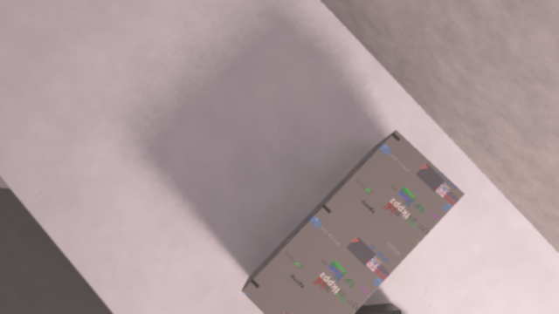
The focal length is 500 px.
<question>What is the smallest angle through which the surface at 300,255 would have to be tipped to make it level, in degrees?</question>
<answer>0</answer>
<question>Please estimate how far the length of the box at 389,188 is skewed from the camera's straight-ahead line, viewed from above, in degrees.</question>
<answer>45</answer>
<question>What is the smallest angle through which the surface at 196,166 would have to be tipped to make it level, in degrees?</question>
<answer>0</answer>
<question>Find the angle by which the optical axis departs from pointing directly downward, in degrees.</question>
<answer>7</answer>
